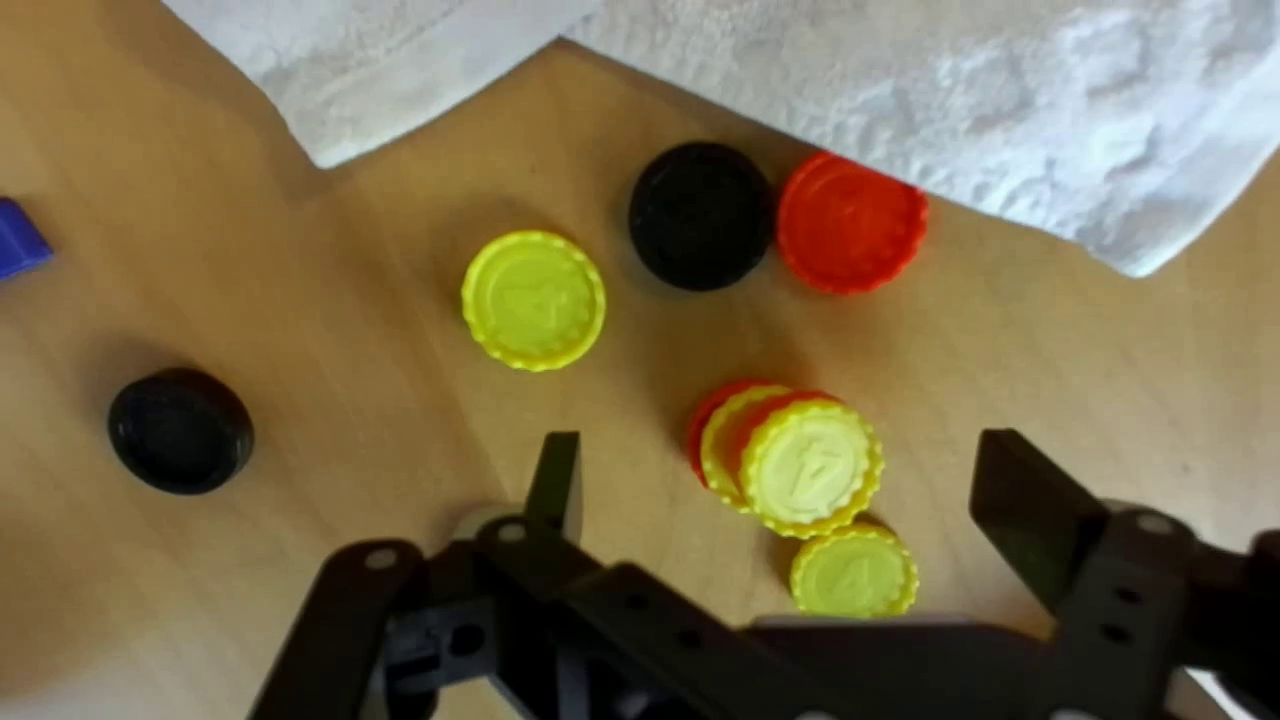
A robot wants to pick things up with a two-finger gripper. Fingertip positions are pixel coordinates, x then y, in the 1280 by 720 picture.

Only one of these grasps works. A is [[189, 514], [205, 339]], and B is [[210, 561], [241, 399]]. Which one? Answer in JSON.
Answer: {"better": "A", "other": "slips"}

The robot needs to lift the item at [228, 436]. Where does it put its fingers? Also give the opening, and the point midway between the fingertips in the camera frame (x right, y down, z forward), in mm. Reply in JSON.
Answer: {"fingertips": [[107, 339], [261, 509]], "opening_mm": 54, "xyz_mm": [-112, 15, 180]}

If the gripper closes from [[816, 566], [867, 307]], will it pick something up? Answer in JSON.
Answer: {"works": true}

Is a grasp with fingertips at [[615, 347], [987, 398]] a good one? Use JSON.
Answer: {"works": false, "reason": "slips"}

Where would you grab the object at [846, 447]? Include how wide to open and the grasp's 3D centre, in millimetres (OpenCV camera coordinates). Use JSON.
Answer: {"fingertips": [[763, 537], [799, 330]], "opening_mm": 54, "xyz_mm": [32, 17, 172]}

